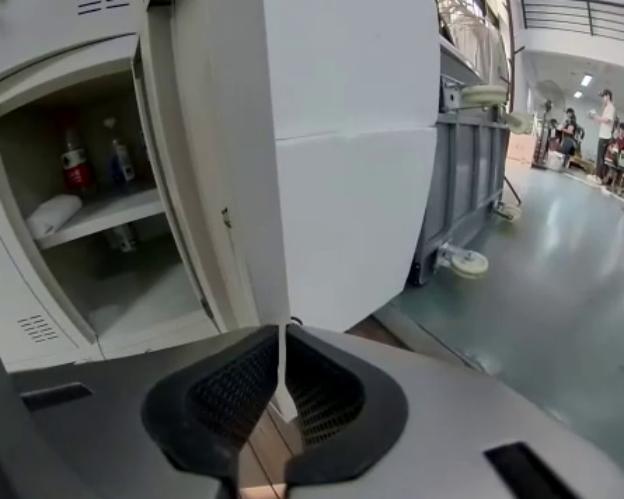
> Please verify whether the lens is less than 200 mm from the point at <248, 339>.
Yes
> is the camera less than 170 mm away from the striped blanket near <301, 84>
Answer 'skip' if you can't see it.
skip
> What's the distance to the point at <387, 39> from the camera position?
249 mm
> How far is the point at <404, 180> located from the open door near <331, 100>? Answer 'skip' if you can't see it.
228 mm
